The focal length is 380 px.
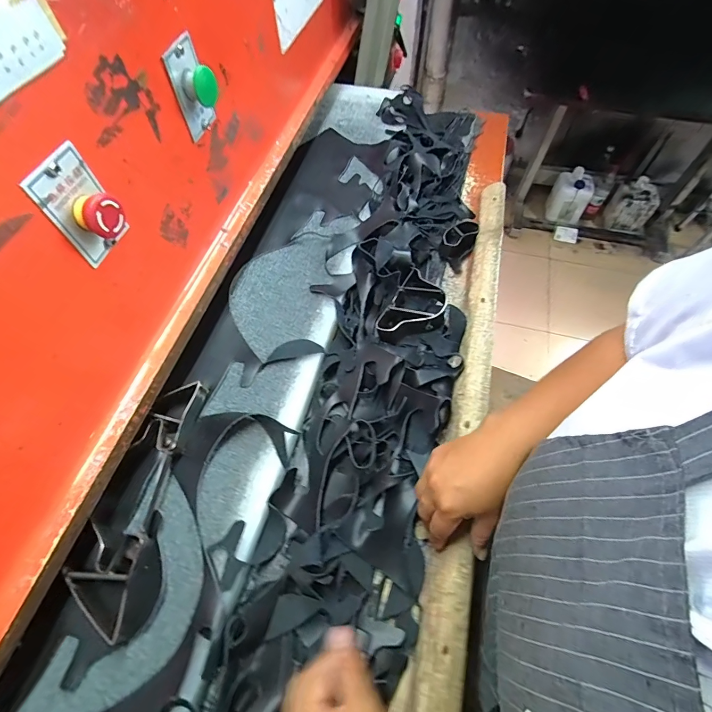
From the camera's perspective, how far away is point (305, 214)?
2.233 feet

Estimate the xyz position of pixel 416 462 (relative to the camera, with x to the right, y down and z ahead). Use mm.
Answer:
(72, 125, 441)

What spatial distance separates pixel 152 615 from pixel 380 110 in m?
0.949

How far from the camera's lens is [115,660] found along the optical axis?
361 millimetres

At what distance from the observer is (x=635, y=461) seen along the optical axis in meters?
0.214

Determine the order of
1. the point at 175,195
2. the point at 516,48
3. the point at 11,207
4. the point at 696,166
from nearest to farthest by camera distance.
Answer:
1. the point at 11,207
2. the point at 175,195
3. the point at 516,48
4. the point at 696,166

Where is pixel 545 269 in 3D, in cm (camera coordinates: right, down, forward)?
(93.4, -42.6, 184.7)

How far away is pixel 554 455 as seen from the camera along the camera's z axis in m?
0.266

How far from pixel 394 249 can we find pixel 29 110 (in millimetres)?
435

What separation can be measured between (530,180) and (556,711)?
7.301ft

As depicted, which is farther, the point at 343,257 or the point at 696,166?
the point at 696,166

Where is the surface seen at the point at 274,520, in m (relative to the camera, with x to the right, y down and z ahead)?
(-0.097, 0.196, 0.447)

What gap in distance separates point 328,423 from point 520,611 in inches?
11.74

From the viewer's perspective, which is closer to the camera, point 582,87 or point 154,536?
point 154,536

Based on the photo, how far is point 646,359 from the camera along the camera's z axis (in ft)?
0.827

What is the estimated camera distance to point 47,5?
10.73 inches

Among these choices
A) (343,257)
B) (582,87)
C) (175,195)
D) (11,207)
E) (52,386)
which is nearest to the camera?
(11,207)

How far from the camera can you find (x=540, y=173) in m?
1.936

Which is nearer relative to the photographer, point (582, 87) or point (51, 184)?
point (51, 184)

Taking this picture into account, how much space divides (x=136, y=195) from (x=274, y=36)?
0.406 meters

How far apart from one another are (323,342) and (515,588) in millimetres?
372

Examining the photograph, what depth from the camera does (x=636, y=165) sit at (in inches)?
71.37

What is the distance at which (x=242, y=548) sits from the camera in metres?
0.410
